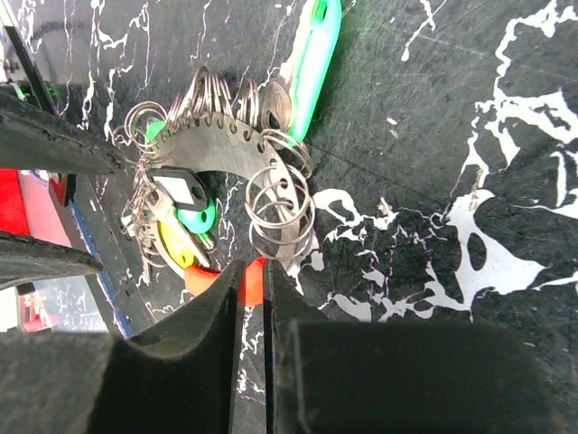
1. Of point <436, 45> and point <186, 330>, which sits deeper in the scene? Answer in JSON.
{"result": "point <436, 45>"}
2. how far away is point <307, 116> from the camera in this shot
Answer in centimetres. No need to be exact. Answer in JSON.
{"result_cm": 13}
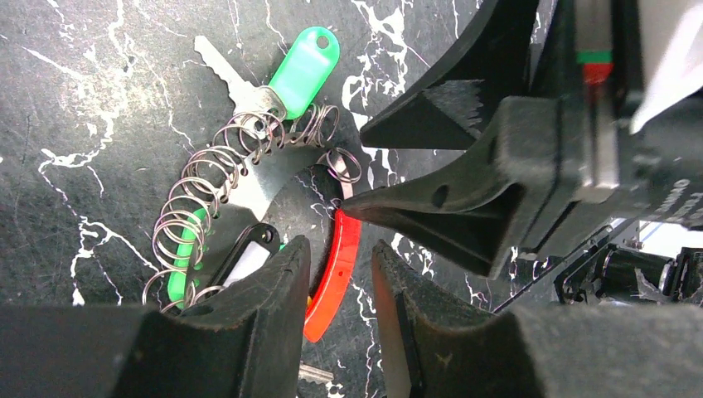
3. how far away is point <94, 236> from the camera in this shot
Answer in centimetres. No need to be exact. Answer in JSON.
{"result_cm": 15}
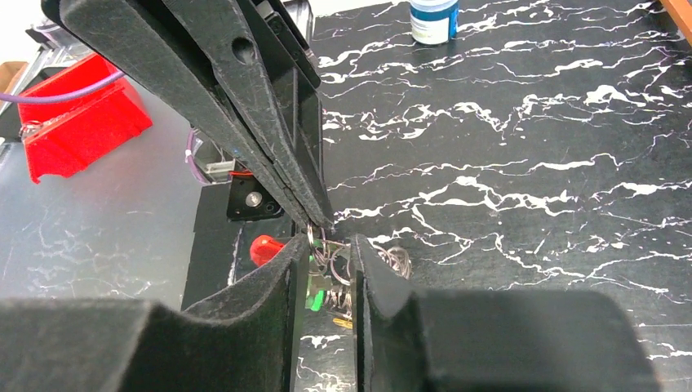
4. how far away is point <122, 166> from the camera in this shot
Answer in centimetres. No need to be exact. Answer in JSON.
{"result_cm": 50}
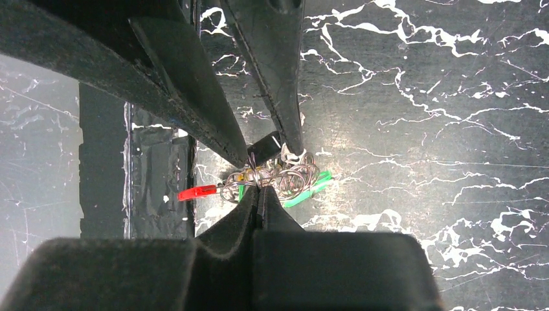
5. how far away is point <357, 28> from the camera in this shot
Answer in centimetres. No need to be exact. Answer in JSON.
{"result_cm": 28}
